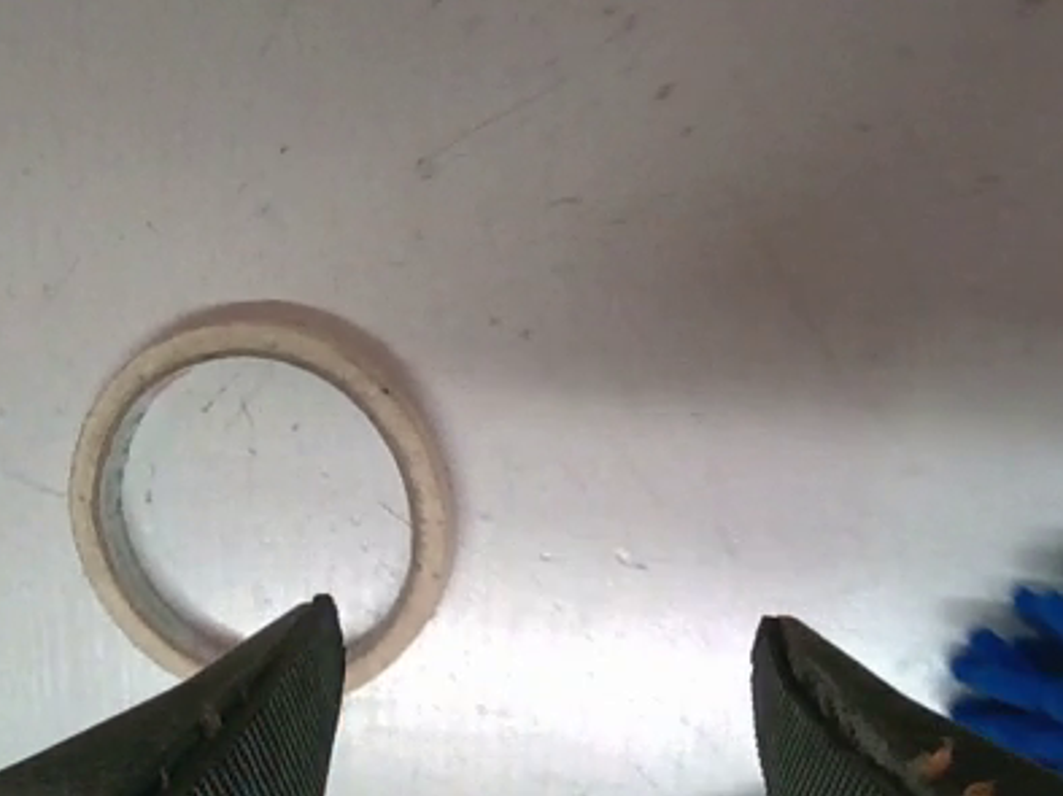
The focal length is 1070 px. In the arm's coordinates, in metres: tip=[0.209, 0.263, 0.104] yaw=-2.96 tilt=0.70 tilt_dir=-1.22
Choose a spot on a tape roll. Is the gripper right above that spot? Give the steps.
Tape roll: pixel (295, 335)
Where the gripper would land: (614, 505)
Offset right in the picture: about -0.075 m
Offset up in the picture: about 0.037 m
Picture right, in the arm's axes = (cos(yaw), sin(yaw)) = (cos(-2.96), sin(-2.96)) = (-0.984, -0.181)
Picture up, in the arm's axes = (-sin(yaw), cos(yaw)) = (0.181, -0.984)
Move = offset right * picture right + offset up * picture up = -0.075 * (-0.984, -0.181) + 0.037 * (0.181, -0.984) = (0.080, -0.023) m
New position = tip + move = (0.209, 0.263) + (0.080, -0.023) = (0.289, 0.240) m
Distance to move = sqrt(0.080^2 + (-0.023)^2) = 0.083 m
Lined up (within 0.02 m)? 0.083 >= 0.02, so no
